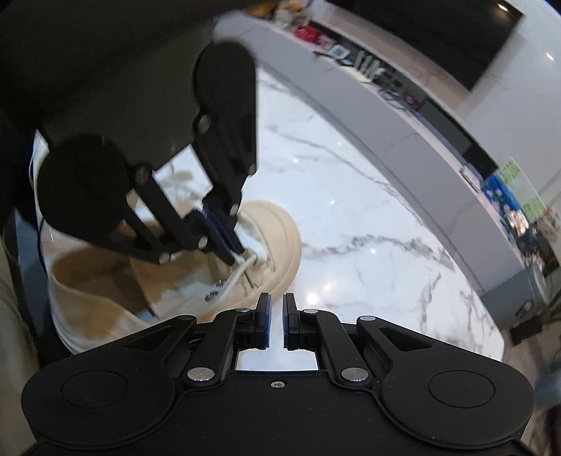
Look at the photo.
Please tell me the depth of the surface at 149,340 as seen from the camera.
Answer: ~7.4 centimeters
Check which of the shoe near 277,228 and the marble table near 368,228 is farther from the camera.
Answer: The marble table
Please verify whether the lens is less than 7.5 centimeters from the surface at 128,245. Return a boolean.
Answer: False
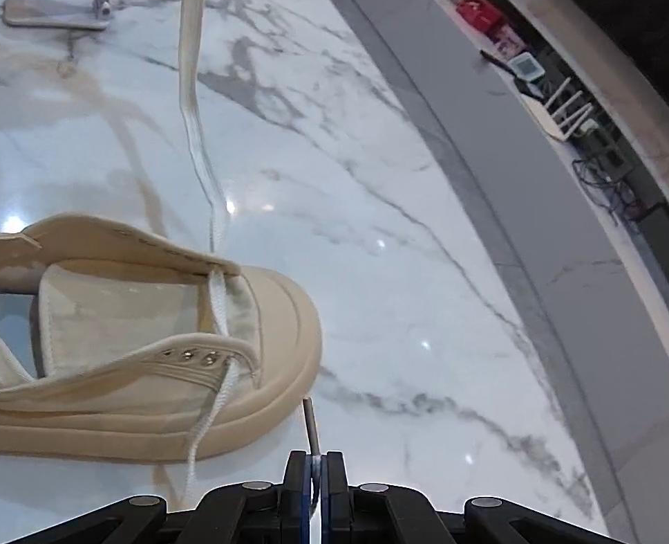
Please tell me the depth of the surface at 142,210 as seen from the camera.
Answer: ~34.8 centimeters
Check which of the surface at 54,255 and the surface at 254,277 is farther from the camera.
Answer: The surface at 254,277
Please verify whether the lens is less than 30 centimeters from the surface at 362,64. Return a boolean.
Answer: False
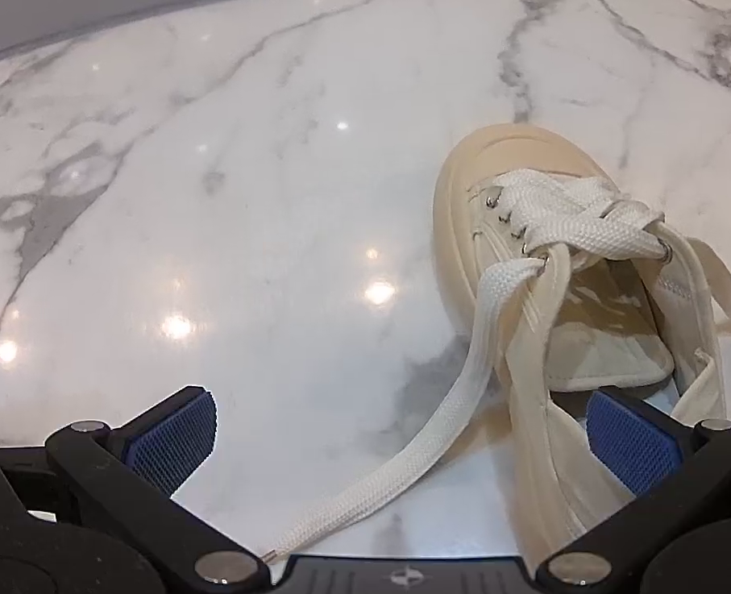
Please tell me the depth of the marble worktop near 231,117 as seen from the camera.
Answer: ~41.9 centimeters
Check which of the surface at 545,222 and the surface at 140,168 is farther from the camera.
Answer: The surface at 140,168
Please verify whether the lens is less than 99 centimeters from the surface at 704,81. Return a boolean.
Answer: True
